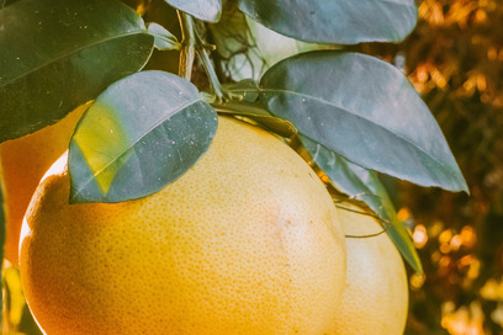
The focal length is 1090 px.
Distance (the fruit stem at (208, 65), the citrus fruit at (189, 269)): 0.087 m
the fruit stem at (208, 65) measured width: 0.005 m
